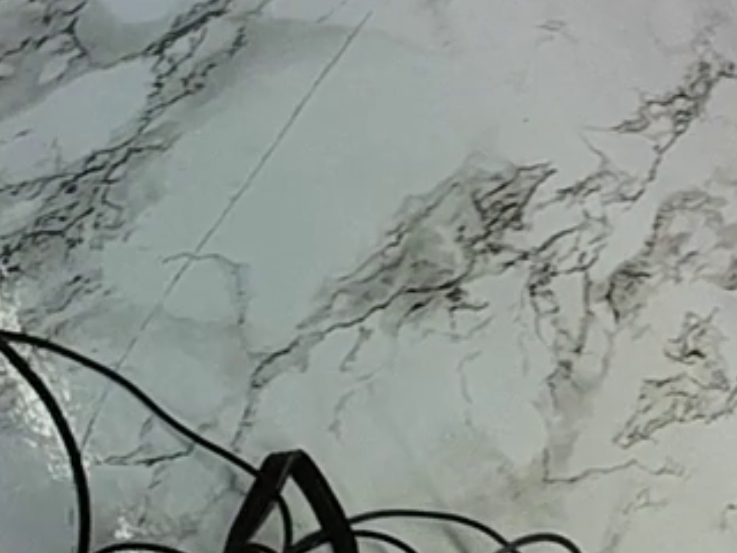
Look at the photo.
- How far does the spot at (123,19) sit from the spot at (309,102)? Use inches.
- 2.7 inches.
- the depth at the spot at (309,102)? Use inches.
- 9.8 inches.
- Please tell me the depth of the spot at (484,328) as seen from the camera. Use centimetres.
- 24.7 centimetres.
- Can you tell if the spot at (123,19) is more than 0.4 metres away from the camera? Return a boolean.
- False
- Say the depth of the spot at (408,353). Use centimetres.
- 23.5 centimetres.
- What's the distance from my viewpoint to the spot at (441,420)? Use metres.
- 0.232 metres.
